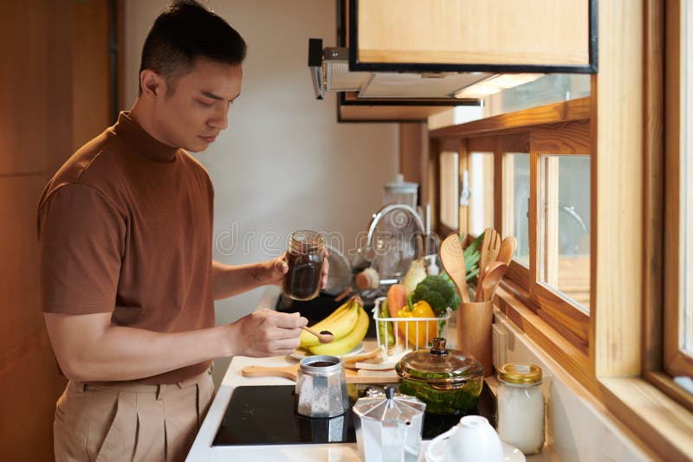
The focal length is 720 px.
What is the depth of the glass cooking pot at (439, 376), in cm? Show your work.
Edges: (396, 373), (483, 373)
Real size across the line of sight ≈ 17.3 cm
Size in the image = 483 − 396 = 87 px
Distance = focal length × real size / size in the image = 720 × 17.3 / 87 = 143.2 cm
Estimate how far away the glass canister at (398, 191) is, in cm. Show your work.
Edges: (383, 191), (418, 191)
Real size across the line of sight ≈ 14.9 cm
Size in the image = 418 − 383 = 35 px
Distance = focal length × real size / size in the image = 720 × 14.9 / 35 = 306.5 cm
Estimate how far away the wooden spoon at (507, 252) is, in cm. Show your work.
Edges: (511, 235), (503, 263)
Real size across the line of sight ≈ 6.8 cm
Size in the image = √((511 − 503)² + (263 − 235)²) = 29 px
Distance = focal length × real size / size in the image = 720 × 6.8 / 29 = 168.8 cm
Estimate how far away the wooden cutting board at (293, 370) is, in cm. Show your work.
Edges: (240, 371), (397, 376)
Real size across the line of sight ≈ 39.3 cm
Size in the image = √((397 − 240)² + (376 − 371)²) = 157 px
Distance = focal length × real size / size in the image = 720 × 39.3 / 157 = 180.2 cm
